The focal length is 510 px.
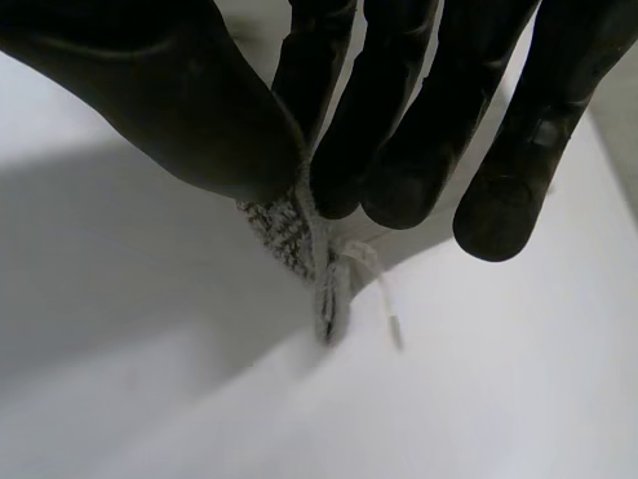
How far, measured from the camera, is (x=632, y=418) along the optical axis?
44.3 centimetres

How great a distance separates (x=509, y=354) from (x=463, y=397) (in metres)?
0.063

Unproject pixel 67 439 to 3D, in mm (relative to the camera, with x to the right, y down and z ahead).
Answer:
(-82, 66, 165)

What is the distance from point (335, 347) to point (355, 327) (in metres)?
0.018

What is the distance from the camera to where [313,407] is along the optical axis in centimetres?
22.7

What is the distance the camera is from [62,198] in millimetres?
186

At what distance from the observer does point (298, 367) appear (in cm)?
22.9

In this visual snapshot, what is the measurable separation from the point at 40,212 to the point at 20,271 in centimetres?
2.2

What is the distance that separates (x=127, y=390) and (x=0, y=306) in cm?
5.0

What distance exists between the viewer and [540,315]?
380 mm

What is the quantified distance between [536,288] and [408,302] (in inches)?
6.09

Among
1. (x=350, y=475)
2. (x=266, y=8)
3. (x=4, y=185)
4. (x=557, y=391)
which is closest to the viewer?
(x=4, y=185)

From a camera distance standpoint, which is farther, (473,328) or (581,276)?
(581,276)

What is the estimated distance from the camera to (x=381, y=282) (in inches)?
10.88

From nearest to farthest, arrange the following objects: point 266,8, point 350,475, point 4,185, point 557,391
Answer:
1. point 4,185
2. point 350,475
3. point 266,8
4. point 557,391

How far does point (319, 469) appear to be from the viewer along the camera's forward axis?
0.220m

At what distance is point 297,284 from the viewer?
242mm

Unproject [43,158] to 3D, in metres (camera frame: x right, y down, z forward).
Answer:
(-0.099, -0.029, 0.186)

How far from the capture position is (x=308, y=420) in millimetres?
224

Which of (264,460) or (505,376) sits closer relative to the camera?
(264,460)

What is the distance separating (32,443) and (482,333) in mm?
255

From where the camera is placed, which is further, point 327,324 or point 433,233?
point 433,233

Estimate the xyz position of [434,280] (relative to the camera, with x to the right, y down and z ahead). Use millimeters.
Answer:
(70, 25, 305)
